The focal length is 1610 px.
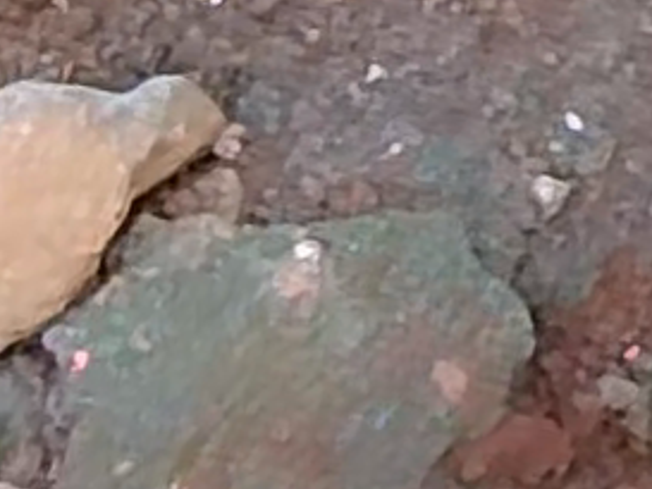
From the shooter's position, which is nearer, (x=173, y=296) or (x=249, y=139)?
(x=173, y=296)

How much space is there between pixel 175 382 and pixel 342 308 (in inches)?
2.17

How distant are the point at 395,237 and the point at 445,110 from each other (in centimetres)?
6.1

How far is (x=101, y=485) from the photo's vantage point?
48.6 cm

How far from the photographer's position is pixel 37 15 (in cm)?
55.1

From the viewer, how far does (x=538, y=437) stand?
1.744 feet

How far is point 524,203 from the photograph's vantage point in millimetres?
533

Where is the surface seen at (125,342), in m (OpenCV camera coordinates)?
(-0.060, 0.029, 0.485)

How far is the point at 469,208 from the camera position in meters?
0.53

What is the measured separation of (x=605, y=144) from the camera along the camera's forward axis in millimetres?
545

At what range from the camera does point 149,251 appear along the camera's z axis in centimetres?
50.5

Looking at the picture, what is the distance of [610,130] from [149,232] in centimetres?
16.1

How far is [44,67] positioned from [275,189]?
0.297 ft

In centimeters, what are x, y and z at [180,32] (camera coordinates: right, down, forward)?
(-5.0, -7.3, 55.2)

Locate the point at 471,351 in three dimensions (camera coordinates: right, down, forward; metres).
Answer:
(0.045, 0.033, 0.498)

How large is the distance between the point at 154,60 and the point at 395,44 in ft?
0.27

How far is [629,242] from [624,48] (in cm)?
6.8

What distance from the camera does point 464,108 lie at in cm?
53.5

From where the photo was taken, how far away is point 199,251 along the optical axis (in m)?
0.50
